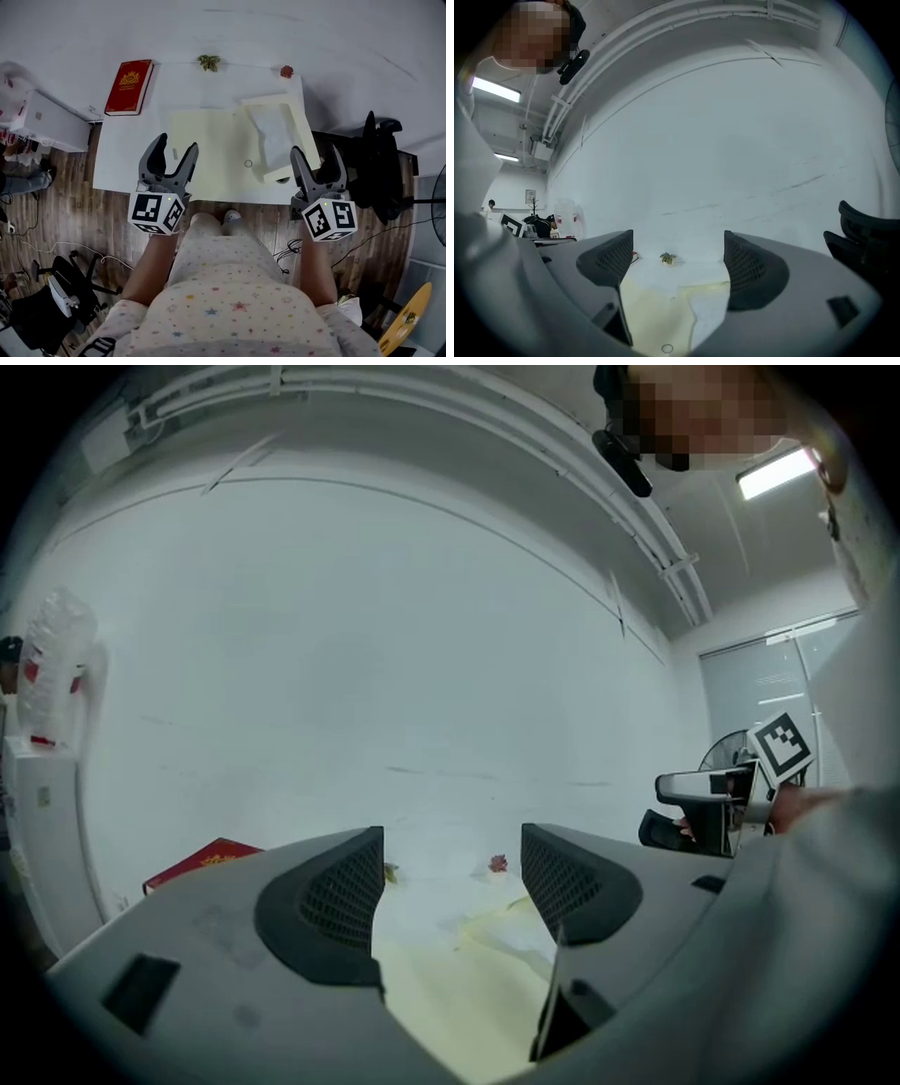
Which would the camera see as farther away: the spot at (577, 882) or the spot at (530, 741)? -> That would be the spot at (530, 741).
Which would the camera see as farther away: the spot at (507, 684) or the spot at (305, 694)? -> That would be the spot at (507, 684).
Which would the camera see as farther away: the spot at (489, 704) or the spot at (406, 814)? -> That would be the spot at (489, 704).
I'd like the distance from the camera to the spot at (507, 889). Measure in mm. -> 489 millimeters.
